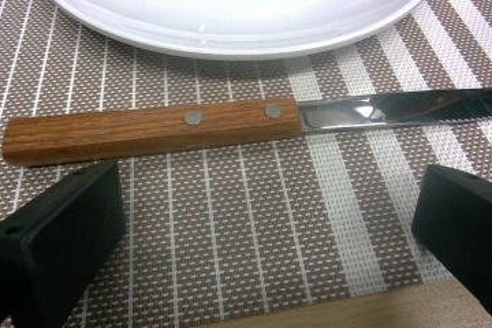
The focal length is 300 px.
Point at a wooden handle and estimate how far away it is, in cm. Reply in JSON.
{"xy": [45, 140], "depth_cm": 9.5}
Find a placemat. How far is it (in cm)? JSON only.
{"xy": [269, 222], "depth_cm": 9.5}
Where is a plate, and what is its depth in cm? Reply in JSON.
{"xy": [235, 30], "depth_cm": 12.8}
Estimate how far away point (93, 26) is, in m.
0.109
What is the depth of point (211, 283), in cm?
8.7
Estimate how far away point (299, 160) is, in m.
0.105
